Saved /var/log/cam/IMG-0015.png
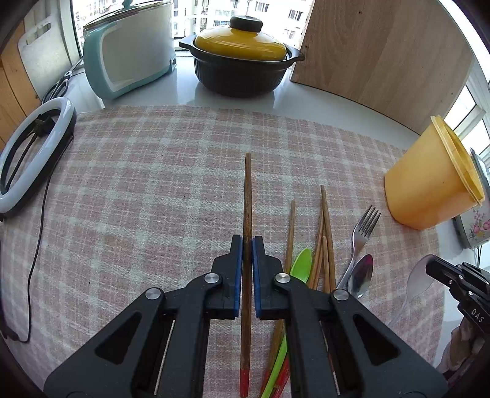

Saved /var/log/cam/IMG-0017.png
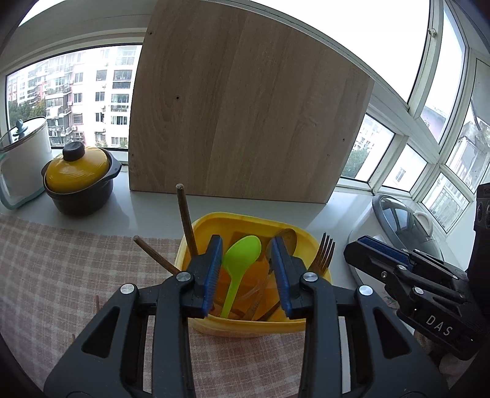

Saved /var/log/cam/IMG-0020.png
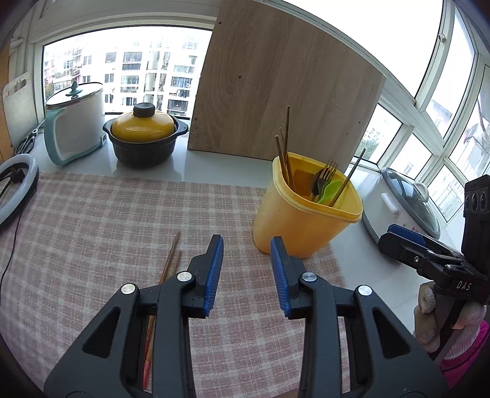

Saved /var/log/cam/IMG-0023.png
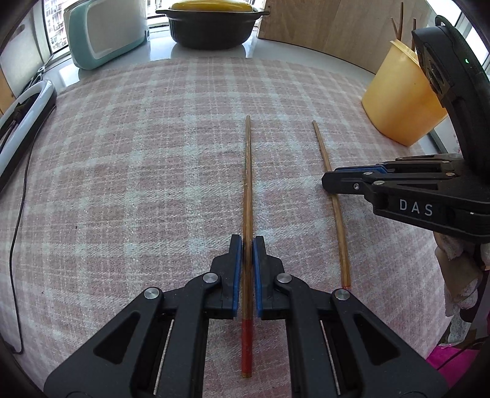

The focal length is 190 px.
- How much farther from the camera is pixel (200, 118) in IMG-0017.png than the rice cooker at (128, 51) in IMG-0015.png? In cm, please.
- 14.9 centimeters
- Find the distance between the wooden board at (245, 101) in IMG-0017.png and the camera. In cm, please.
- 33.3 centimeters
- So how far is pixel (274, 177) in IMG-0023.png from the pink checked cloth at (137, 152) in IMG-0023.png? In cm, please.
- 11.9 centimeters
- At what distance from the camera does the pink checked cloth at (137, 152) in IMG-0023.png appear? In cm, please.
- 14.2 centimeters
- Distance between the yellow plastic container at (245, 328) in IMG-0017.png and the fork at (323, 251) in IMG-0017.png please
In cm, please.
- 10.9 centimeters
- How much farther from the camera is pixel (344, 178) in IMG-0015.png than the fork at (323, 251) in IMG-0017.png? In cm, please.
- 5.4 centimeters
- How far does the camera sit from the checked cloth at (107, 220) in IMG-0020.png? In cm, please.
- 25.3 centimeters
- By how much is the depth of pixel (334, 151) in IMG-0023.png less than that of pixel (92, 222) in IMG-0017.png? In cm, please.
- 8.2 centimeters
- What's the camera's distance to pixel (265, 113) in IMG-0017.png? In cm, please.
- 35.7 centimeters
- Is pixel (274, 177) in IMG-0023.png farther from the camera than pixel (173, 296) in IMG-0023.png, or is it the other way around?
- pixel (274, 177) in IMG-0023.png
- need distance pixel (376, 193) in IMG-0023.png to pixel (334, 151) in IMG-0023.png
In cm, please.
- 10.1 centimeters
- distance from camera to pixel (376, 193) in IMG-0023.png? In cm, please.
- 9.5 centimeters
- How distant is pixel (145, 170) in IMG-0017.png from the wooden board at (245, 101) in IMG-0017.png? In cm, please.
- 24.6 centimeters
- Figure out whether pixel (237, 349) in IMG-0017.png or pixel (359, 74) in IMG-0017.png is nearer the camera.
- pixel (237, 349) in IMG-0017.png
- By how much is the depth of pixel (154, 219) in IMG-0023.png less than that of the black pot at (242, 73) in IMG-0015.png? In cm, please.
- 9.5 centimeters
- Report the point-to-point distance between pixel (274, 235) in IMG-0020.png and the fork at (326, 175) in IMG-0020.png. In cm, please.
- 14.1 centimeters
